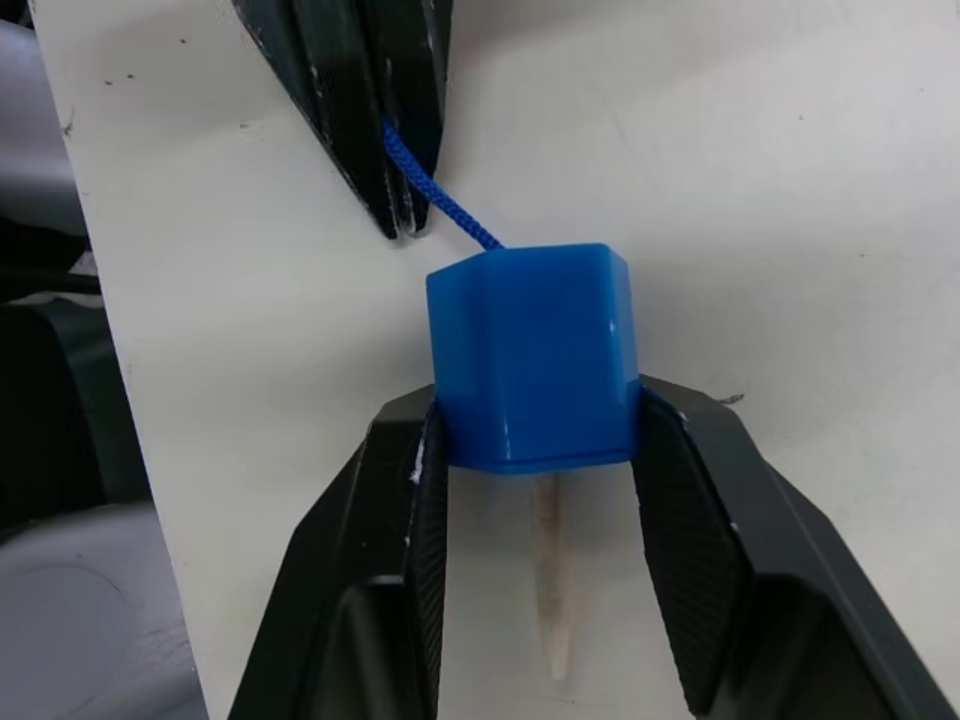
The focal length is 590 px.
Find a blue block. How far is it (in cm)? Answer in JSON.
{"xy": [531, 323], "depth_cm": 8.2}
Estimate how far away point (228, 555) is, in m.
0.10
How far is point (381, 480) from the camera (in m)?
0.07
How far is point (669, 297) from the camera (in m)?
0.10
